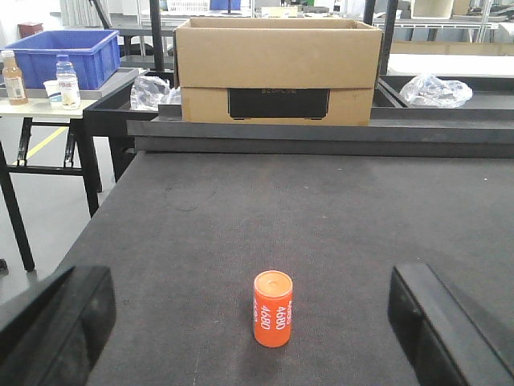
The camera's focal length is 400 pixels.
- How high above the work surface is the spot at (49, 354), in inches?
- about 12.7in
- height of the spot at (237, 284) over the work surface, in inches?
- about 0.0in
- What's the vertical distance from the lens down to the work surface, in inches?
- about 15.2in
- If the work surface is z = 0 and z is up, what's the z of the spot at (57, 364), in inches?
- about 12.7in
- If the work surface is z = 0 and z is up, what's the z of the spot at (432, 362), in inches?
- about 12.5in
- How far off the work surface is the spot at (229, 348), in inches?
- about 0.0in
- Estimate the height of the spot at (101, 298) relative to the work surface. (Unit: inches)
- about 12.5in
